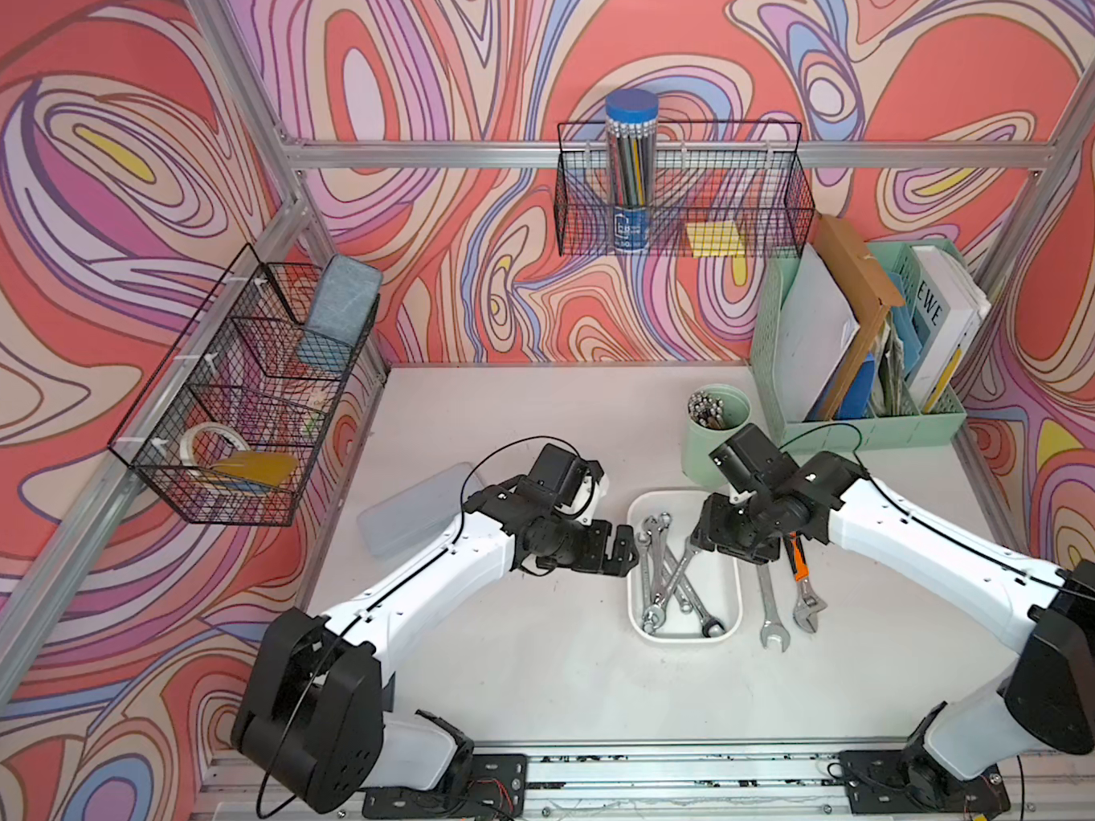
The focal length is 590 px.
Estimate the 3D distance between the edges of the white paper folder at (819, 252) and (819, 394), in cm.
23.3
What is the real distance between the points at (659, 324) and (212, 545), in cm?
82.2
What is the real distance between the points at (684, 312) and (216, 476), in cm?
82.0
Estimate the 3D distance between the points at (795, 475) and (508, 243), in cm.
70.1
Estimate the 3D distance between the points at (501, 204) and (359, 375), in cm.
47.3
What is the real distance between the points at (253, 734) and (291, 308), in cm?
64.7
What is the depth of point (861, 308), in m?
0.89
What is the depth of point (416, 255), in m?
1.07
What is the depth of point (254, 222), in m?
0.87
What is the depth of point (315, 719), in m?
0.42
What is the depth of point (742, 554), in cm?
72.9
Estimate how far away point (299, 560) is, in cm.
98.4
